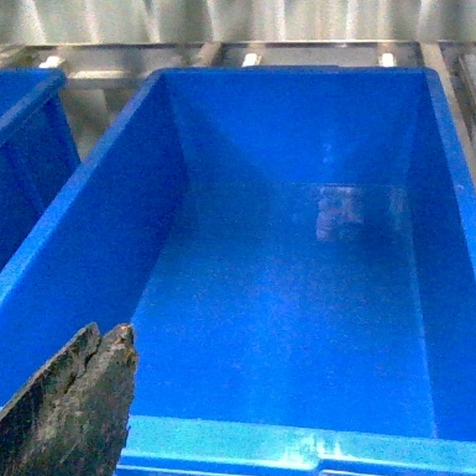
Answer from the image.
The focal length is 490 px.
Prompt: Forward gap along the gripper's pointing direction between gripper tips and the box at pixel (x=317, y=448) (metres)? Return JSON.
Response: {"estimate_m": 0.079}

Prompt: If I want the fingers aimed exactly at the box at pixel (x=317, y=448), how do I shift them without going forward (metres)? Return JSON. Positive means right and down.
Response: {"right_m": -0.002, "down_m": 0.142}

